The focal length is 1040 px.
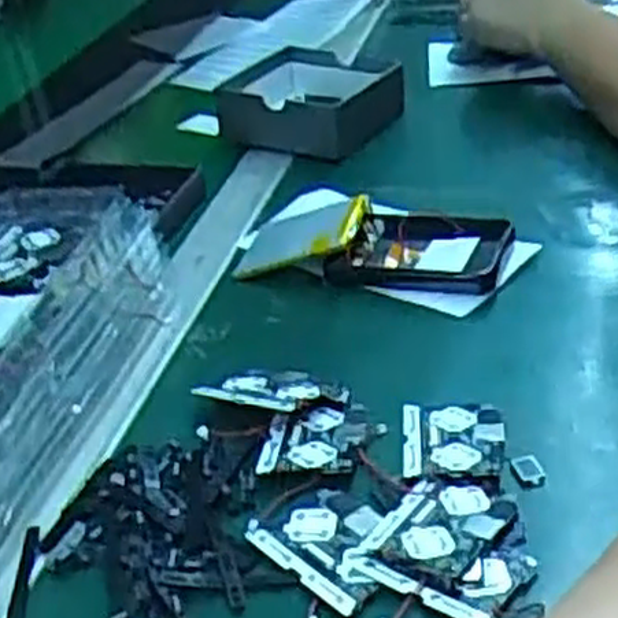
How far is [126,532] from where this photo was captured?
0.454 meters

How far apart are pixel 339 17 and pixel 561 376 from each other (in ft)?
2.454

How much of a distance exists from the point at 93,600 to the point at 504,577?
6.59 inches

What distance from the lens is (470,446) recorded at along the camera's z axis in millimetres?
477

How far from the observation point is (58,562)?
0.449 metres

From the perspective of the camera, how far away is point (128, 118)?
1070 mm

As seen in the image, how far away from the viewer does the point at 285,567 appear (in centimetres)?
42.9

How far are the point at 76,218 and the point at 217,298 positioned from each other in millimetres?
92

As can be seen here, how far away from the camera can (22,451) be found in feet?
1.591

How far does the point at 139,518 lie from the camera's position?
1.506ft

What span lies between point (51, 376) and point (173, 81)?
593mm

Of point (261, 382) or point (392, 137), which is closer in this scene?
point (261, 382)

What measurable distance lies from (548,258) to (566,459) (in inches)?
7.54

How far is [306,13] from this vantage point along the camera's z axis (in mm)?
1167

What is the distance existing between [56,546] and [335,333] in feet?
0.642

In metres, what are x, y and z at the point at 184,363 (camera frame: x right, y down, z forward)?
(-0.068, 0.031, 0.582)

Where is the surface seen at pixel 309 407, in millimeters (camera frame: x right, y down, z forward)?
(0, 49, 514)

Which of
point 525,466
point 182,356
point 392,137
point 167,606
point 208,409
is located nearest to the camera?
point 167,606

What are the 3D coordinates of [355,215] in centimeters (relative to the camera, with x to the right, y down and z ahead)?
(2.9, -5.7, 64.2)

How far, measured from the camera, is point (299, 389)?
523 mm

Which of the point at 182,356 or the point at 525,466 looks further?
the point at 182,356

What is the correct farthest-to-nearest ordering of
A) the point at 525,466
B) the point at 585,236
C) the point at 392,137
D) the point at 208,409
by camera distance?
1. the point at 392,137
2. the point at 585,236
3. the point at 208,409
4. the point at 525,466

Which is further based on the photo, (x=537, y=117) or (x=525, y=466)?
(x=537, y=117)
